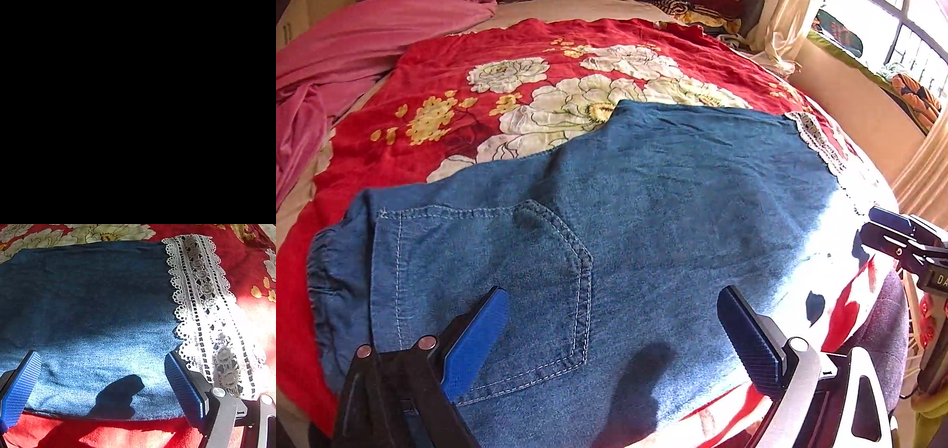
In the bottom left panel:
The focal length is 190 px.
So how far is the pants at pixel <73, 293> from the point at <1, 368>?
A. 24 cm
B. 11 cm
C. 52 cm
B

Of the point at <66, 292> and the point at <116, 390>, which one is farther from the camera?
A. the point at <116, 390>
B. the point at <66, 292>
B

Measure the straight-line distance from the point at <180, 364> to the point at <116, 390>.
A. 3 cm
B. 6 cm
B

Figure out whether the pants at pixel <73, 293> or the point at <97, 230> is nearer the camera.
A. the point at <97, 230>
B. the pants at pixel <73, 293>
B

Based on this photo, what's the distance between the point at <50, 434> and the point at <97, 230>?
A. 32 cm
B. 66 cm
A

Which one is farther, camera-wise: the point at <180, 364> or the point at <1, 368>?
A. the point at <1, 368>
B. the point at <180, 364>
A

